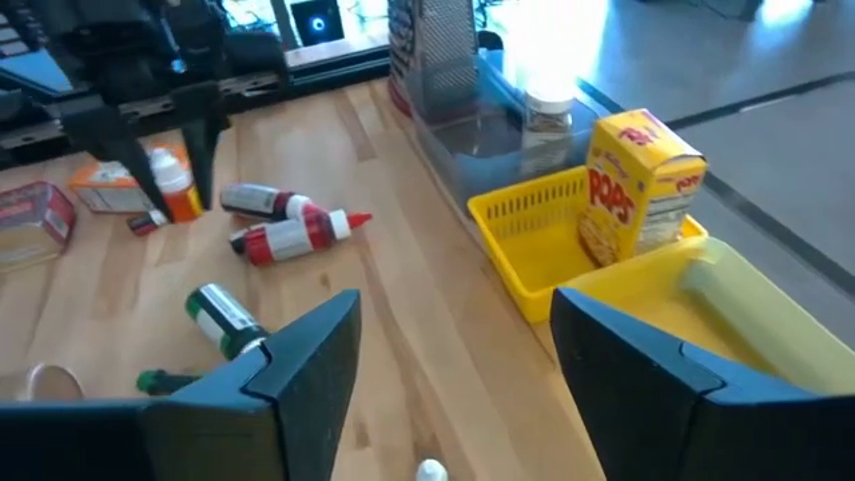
**right or left: the bottle at (x=291, y=238) position relative to gripper in the photo?**
left

**Compared to the bottle at (x=291, y=238), does the yellow box at (x=645, y=166) lie to the left or the right in this wrist-camera image?**
right

**is the bottle at (x=291, y=238) left or right of the yellow tray at (x=524, y=214) in this picture?**
left

